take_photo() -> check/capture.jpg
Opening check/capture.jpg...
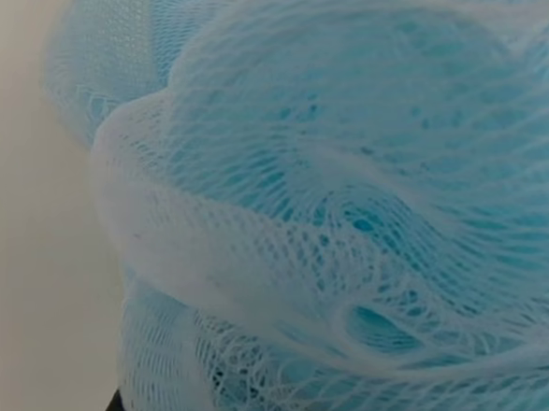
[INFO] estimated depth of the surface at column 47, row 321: 16.8 cm.
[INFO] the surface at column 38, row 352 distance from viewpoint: 17.0 cm.
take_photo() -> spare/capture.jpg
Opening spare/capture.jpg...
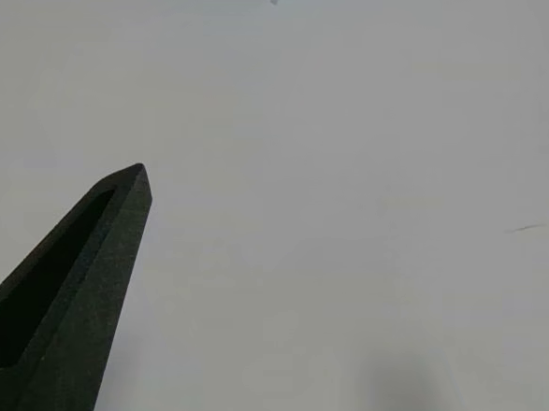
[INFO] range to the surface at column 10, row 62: 34.9 cm.
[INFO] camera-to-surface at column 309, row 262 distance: 25.1 cm.
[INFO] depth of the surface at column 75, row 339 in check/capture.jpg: 16.9 cm.
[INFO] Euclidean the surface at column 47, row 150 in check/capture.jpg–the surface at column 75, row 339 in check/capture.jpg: 5.1 cm.
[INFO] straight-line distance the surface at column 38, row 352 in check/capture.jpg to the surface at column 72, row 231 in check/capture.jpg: 3.6 cm.
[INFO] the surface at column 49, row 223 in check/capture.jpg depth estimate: 16.2 cm.
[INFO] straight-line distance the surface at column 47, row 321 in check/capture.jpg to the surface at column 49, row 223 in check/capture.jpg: 2.7 cm.
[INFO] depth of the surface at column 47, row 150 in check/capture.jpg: 15.8 cm.
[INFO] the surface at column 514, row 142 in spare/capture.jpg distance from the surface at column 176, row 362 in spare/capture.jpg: 21.7 cm.
